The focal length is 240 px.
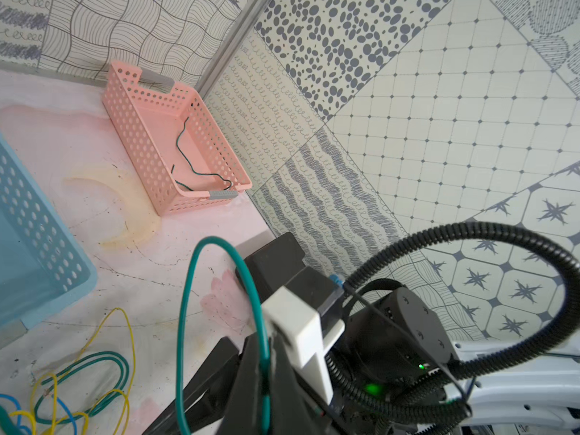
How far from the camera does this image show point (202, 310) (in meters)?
0.392

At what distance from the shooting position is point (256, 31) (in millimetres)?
639

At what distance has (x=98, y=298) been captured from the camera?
28.8cm

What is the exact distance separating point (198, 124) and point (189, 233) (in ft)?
0.947

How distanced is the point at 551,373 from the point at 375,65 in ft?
1.783

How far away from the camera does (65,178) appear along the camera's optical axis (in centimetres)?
32.5

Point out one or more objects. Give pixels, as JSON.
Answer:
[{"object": "green cable", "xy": [185, 320]}]

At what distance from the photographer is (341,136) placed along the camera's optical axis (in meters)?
0.618

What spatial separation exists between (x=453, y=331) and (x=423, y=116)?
47.5cm

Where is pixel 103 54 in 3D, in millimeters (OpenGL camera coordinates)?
(-382, 312, -453)

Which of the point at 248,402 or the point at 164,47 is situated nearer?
the point at 248,402

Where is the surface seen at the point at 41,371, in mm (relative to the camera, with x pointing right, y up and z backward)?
(-249, -145, -222)

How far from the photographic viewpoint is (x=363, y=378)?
22.1 cm

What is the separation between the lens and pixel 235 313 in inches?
17.23

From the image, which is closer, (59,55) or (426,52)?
(59,55)

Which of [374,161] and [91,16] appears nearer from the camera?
[91,16]

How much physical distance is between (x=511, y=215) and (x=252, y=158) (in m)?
0.610

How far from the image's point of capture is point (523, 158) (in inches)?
19.91
